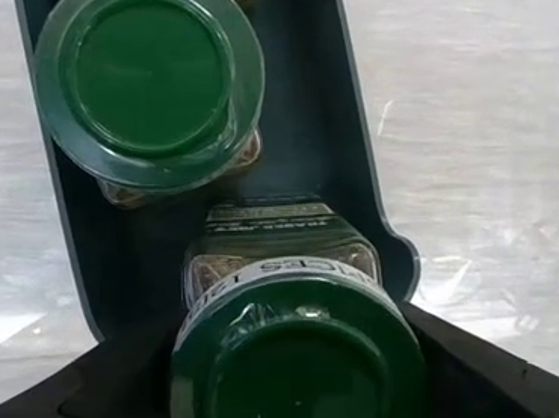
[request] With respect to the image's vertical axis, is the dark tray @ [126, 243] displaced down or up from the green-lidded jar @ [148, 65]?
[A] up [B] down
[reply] [B]
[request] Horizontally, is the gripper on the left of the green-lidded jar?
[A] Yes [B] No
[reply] [B]
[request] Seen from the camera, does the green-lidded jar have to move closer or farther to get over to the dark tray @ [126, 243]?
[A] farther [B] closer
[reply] [A]
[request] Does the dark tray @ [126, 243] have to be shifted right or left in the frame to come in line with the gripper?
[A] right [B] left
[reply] [A]
